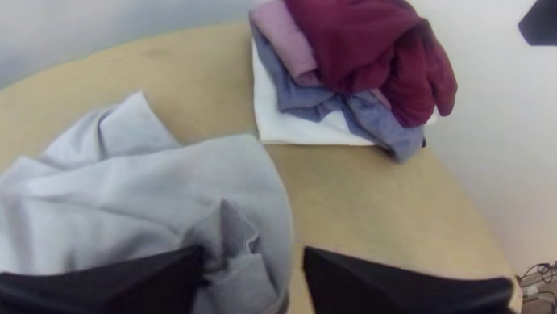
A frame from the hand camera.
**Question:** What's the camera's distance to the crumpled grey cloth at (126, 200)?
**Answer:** 4.8 inches or so.

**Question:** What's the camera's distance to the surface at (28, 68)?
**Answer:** 9.1 inches or so.

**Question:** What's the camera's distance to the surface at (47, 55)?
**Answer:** 9.7 inches or so.

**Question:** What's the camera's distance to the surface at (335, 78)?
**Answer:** 9.2 inches or so.

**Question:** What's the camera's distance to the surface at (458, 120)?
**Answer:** 53.8 inches or so.

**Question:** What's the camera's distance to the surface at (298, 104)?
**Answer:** 10.4 inches or so.

